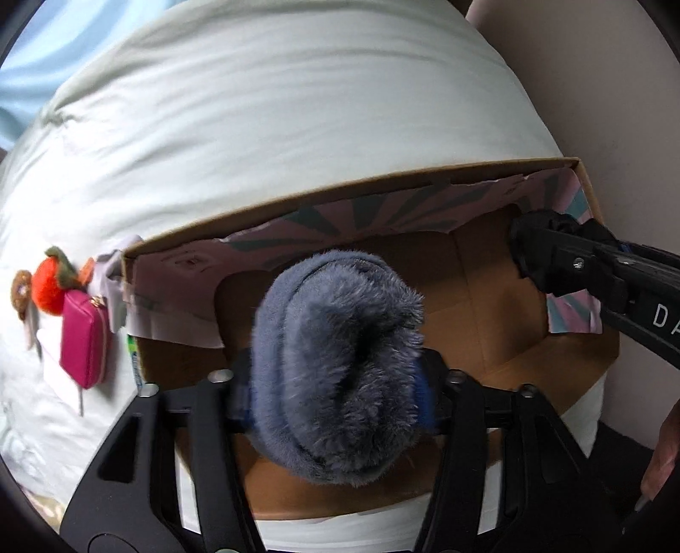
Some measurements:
The actual distance between the surface at (201, 450) and the surface at (178, 354) is close to 10.9 cm.
Between the surface at (415, 84) and the surface at (201, 450), the one more in the foreground is the surface at (201, 450).
Between the surface at (178, 354) and the surface at (440, 303), the one that comes first in depth is the surface at (178, 354).
